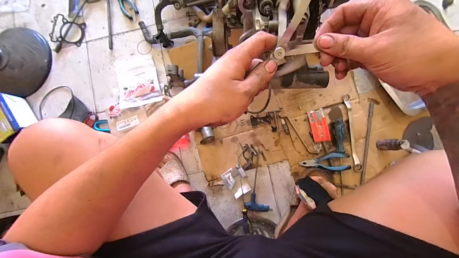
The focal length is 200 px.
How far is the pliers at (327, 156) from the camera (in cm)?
66.0
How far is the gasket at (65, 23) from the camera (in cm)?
79.1
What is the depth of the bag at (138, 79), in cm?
73.9
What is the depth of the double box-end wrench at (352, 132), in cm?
66.0
